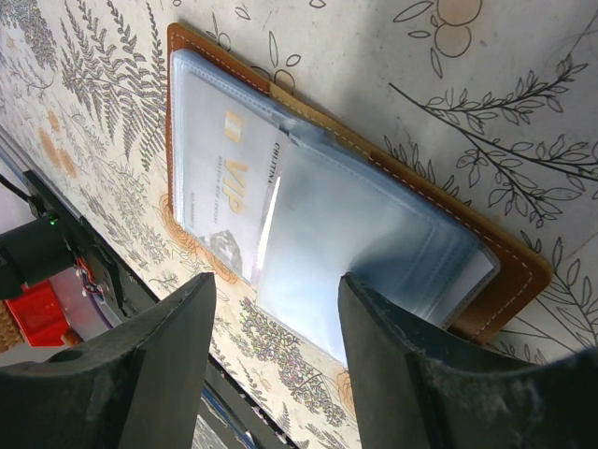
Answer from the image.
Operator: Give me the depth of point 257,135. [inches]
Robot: 5.6 in
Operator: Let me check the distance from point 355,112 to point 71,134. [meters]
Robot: 0.271 m
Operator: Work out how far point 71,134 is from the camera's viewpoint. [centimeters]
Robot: 30.8 cm
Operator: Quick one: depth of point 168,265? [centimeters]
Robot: 28.7 cm
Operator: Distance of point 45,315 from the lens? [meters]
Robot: 0.778 m
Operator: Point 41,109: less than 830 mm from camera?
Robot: yep
